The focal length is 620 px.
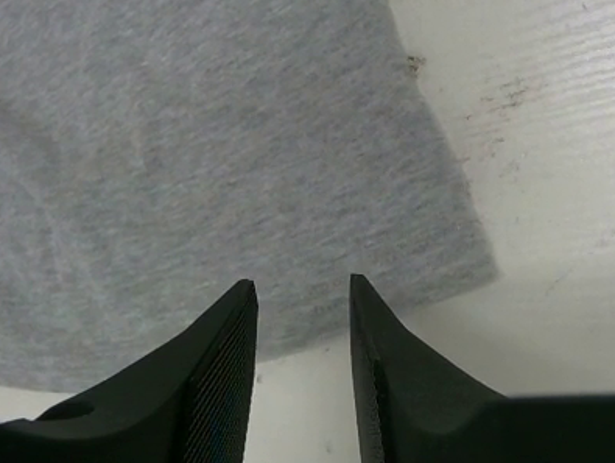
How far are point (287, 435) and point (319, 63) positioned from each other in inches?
4.98

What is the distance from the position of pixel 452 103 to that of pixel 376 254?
52 mm

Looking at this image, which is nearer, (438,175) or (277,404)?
(438,175)

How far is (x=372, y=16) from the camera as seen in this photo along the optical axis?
0.189 meters

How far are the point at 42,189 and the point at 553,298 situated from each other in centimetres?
21.1

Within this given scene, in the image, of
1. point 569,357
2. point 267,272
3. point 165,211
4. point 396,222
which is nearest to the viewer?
point 569,357

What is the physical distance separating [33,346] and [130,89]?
0.124 m

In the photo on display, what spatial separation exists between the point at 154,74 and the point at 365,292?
0.144 m

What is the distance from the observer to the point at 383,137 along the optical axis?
0.620ft

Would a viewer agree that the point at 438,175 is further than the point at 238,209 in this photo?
No

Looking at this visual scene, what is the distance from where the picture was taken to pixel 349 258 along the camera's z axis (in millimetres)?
197

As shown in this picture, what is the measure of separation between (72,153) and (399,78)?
146 mm

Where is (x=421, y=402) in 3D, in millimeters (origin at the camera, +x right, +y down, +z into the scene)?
(14, 21, 75)

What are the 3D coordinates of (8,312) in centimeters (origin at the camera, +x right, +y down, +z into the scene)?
(-13.6, 3.7, 28.2)

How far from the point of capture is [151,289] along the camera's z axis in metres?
0.240

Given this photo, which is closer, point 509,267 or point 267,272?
point 509,267

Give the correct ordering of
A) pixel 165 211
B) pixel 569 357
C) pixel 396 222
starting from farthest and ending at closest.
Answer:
pixel 165 211 > pixel 396 222 > pixel 569 357

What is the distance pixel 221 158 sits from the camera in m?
0.220

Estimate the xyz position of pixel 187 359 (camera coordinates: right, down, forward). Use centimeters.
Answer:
(-1.9, 2.0, 9.6)

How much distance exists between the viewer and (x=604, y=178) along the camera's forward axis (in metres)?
0.159

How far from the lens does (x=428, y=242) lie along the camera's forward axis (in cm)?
18.4

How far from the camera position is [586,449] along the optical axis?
0.032 meters

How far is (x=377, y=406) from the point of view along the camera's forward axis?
75mm
